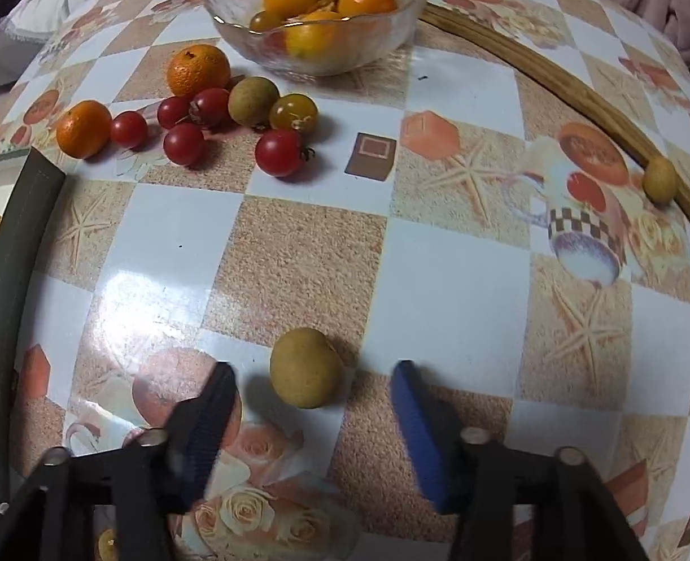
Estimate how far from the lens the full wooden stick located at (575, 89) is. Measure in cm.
15.5 centimeters
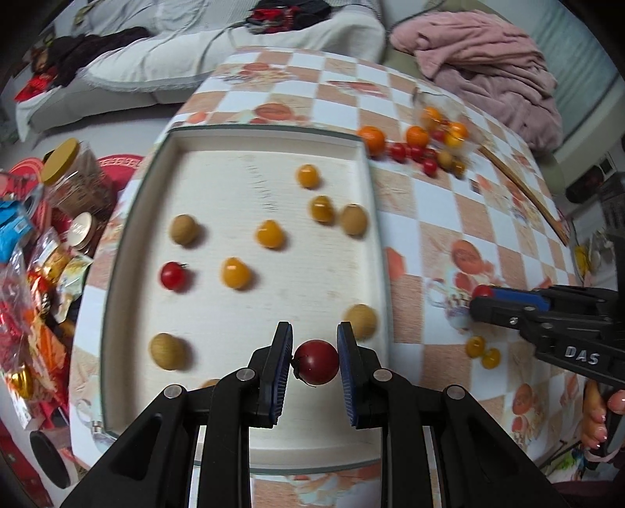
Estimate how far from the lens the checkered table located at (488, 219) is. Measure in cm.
26.7 centimeters
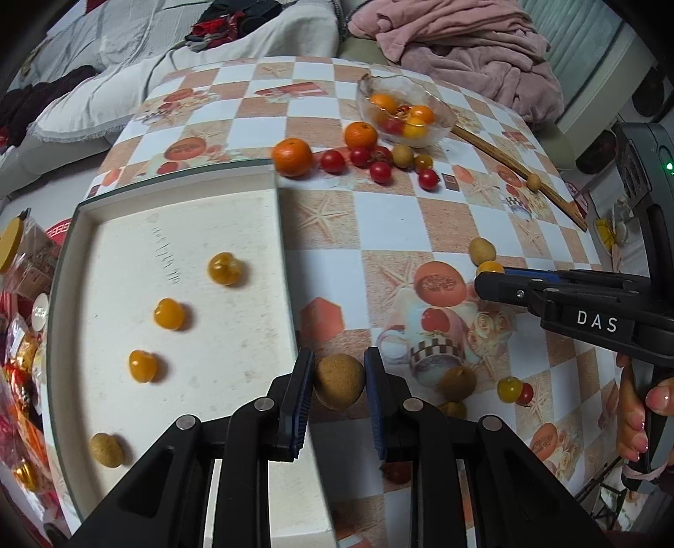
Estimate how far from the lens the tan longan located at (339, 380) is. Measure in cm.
10.4 centimeters
